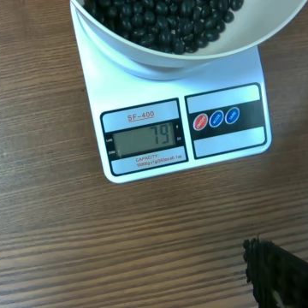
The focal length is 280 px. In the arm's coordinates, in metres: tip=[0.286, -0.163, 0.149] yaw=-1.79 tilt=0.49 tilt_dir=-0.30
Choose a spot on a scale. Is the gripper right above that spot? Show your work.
Scale: pixel (183, 128)
Going straight down, the gripper lands at: (115, 196)
Gap right in the picture ~ 0.056 m
Gap up in the picture ~ 0.061 m
Picture right, in the arm's axes = (cos(yaw), sin(yaw)) = (cos(-1.79), sin(-1.79)) = (-0.217, -0.976)
Picture up, in the arm's axes = (-sin(yaw), cos(yaw)) = (0.976, -0.217)
Move = gap right * picture right + gap up * picture up = 0.056 * (-0.217, -0.976) + 0.061 * (0.976, -0.217) = (0.047, -0.068) m
Target = tip + move = (0.286, -0.163) + (0.047, -0.068) = (0.333, -0.231) m
Distance to move = sqrt(0.047**2 + (-0.068)**2) = 0.083 m
Lined up (within 0.02 m)? 0.083 >= 0.02, so no
